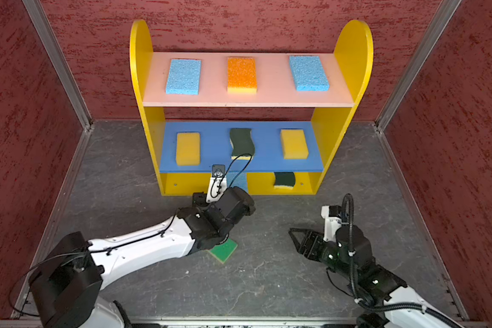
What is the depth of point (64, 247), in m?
0.448
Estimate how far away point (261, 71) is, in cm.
78.6
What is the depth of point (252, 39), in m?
0.978
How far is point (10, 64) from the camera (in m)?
0.828
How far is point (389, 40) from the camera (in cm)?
99.2
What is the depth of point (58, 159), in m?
1.085
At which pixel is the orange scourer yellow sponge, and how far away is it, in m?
(241, 72), 0.748 m
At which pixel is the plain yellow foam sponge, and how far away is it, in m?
(188, 144), 0.953 m
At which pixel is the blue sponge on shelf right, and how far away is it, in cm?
(308, 74), 75.9 cm
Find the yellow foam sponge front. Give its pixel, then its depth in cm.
(295, 146), 93.9 cm
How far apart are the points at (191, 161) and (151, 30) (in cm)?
43.1
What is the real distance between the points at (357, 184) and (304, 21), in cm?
56.1
